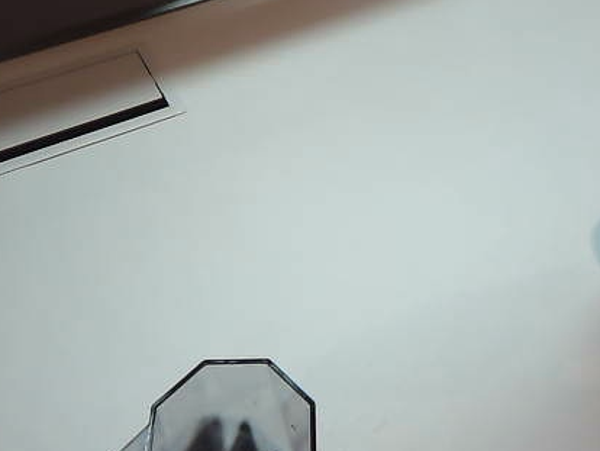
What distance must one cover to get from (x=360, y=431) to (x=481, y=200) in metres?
0.21

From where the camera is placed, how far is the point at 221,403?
34.7 centimetres

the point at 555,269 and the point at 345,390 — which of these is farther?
the point at 555,269

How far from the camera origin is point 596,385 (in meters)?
0.43

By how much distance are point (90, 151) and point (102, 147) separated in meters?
0.01

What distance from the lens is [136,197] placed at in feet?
1.74

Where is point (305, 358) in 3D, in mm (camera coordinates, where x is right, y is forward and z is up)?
(3, 441, -88)

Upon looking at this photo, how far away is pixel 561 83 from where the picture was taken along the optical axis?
606 millimetres

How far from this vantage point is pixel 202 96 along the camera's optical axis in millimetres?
606

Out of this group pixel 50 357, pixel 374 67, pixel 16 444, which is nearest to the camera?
pixel 16 444

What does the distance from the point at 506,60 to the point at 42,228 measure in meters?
0.45

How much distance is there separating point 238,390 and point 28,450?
0.16m

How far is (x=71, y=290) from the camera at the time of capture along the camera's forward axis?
477mm

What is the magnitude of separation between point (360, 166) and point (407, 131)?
60 millimetres

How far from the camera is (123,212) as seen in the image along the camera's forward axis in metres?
0.52

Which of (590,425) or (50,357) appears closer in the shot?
(590,425)

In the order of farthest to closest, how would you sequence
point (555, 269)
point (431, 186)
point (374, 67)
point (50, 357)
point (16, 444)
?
1. point (374, 67)
2. point (431, 186)
3. point (555, 269)
4. point (50, 357)
5. point (16, 444)

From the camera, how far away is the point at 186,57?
64.3cm

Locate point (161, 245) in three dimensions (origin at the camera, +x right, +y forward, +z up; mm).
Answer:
(-105, 500, -15)

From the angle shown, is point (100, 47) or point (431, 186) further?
point (100, 47)

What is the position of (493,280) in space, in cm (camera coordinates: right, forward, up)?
(13.8, 47.6, -3.9)

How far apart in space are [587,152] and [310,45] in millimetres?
277

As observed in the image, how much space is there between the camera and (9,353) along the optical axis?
1.472 ft
